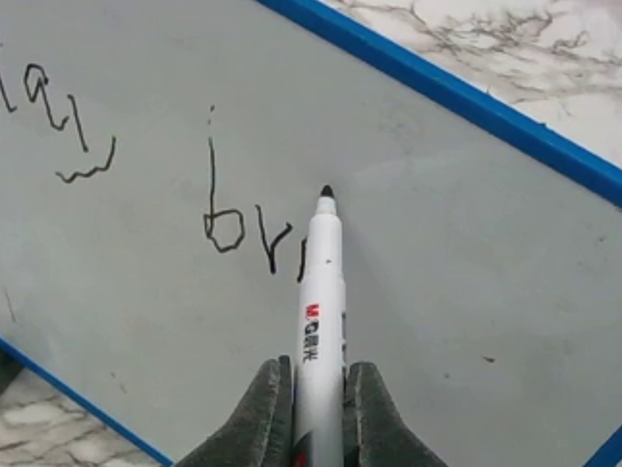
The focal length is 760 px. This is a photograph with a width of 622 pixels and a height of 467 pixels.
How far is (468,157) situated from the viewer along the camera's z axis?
0.546 feet

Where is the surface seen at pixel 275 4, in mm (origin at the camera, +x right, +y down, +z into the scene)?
(-8, -51, 175)

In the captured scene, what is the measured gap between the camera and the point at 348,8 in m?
0.498

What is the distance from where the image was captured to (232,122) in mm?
199

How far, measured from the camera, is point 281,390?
0.420 ft

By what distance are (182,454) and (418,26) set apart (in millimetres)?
320

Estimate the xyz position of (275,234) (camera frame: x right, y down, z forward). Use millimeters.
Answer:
(-10, 1, 210)

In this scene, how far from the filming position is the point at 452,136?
16.6cm

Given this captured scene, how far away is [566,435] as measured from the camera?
0.189 metres

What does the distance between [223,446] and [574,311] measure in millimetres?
101

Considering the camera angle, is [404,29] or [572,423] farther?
[404,29]

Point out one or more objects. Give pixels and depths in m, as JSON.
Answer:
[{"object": "white marker", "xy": [319, 317], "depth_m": 0.150}]

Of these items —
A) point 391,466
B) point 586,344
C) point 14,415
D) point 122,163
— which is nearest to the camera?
point 391,466

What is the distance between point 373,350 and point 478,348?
0.033m

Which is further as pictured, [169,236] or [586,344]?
[169,236]

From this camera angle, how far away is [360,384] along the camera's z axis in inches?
5.14

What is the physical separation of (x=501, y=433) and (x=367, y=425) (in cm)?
10.6

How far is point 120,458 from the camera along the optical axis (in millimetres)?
328
